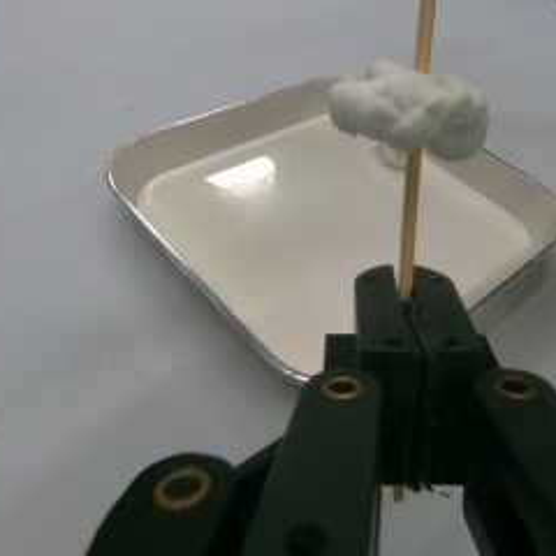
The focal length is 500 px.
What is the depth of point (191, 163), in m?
0.229
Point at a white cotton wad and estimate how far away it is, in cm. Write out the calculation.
Location: (404, 107)
Opposite edges: (399, 148), (417, 72)
Size in pixels = sqrt((417 - 399)^2 + (148 - 72)^2) = 78 px
Physical size ≈ 1.5 cm
Distance = focal length * physical size / size in pixels = 500 * 1.5 / 78 = 9.6 cm
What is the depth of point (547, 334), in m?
0.190
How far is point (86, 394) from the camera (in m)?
0.151
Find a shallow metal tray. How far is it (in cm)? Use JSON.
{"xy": [262, 195], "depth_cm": 22.1}
